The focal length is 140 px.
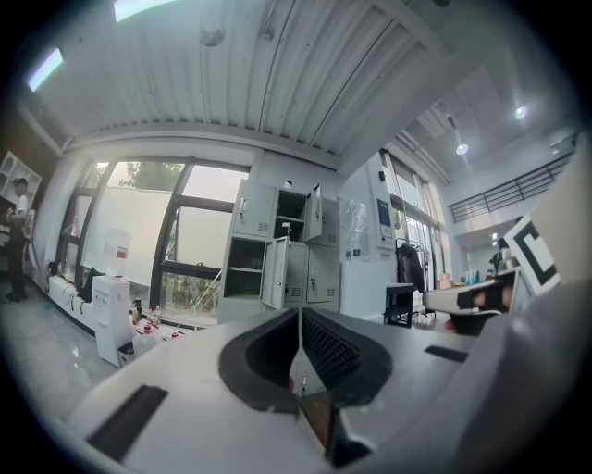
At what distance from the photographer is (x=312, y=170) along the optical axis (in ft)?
6.08

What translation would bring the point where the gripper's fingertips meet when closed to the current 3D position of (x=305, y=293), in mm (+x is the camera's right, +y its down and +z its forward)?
(55, 355, 884)

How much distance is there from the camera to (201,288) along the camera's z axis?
1399mm

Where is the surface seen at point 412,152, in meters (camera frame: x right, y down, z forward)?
(3.450, -2.609, 3.085)

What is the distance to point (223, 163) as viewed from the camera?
5.745 feet

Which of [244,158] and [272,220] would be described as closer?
[272,220]

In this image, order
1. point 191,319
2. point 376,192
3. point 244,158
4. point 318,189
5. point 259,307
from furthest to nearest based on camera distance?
point 376,192, point 244,158, point 191,319, point 318,189, point 259,307

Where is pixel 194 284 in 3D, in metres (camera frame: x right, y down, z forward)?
(-1.202, 0.538, 1.380)

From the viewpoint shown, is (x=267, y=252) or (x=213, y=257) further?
(x=213, y=257)

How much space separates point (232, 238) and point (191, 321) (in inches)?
51.58

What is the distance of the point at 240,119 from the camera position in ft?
4.55

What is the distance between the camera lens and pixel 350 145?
166.3cm

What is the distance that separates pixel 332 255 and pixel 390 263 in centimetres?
150.4

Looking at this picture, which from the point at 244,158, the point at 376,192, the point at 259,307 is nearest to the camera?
the point at 259,307

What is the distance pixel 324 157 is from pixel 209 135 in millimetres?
1589

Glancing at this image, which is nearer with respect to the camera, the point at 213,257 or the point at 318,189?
the point at 318,189

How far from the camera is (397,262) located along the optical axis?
2051 millimetres

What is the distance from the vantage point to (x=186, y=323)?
121.6 centimetres

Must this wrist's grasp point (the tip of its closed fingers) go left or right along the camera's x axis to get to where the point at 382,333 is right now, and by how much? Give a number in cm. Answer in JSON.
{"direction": "right", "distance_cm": 3.7}

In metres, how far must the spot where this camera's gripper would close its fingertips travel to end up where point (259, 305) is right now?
0.90

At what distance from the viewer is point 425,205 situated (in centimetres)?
353.4

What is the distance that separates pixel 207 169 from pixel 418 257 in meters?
3.52

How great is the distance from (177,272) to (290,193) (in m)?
1.51

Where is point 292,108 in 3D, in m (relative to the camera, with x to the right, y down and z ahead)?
(-0.052, -1.510, 1.270)

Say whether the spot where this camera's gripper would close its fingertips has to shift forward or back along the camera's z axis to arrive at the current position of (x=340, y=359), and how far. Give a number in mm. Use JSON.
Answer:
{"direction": "back", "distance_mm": 52}

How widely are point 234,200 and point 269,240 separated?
1.14 m

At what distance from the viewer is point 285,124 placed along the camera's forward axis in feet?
4.87
